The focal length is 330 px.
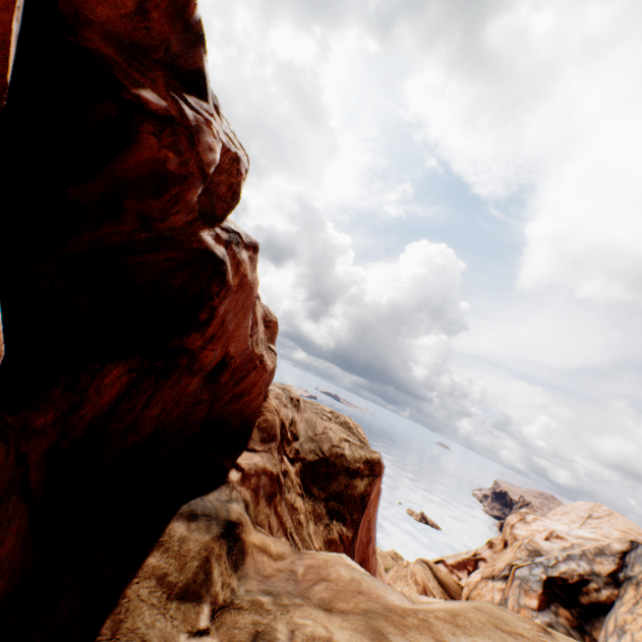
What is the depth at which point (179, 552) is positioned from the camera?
234 inches

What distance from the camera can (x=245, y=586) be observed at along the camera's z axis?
6.33 metres

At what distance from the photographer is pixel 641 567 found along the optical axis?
728 inches

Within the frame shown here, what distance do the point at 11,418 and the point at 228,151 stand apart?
7116 mm

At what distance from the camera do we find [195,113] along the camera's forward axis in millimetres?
6356

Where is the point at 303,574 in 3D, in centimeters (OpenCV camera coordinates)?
(-37, 534, 689)

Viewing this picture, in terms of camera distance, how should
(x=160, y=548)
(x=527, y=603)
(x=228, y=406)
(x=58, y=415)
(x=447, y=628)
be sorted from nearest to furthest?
(x=58, y=415) < (x=447, y=628) < (x=160, y=548) < (x=228, y=406) < (x=527, y=603)

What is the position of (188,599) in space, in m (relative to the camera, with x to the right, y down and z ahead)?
(-2.23, 4.70, 5.52)

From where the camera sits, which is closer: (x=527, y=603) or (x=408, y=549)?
(x=527, y=603)

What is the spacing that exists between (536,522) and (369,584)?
33.4m

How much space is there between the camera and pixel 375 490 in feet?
49.6

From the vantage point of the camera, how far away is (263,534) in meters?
8.08

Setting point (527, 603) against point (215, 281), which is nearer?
point (215, 281)

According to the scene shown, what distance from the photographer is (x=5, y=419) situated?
13.3ft

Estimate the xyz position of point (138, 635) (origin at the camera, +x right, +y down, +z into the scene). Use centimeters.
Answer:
(-262, 452, 471)

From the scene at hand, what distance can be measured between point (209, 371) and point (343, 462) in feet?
27.6

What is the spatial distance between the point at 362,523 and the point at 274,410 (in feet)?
20.2

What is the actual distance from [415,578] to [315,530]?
20.5 metres

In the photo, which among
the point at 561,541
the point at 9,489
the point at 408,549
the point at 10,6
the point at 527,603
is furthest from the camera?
the point at 408,549

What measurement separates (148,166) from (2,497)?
4.97 meters

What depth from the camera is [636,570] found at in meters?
18.7

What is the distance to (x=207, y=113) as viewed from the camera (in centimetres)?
696

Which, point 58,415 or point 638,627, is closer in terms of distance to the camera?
point 58,415
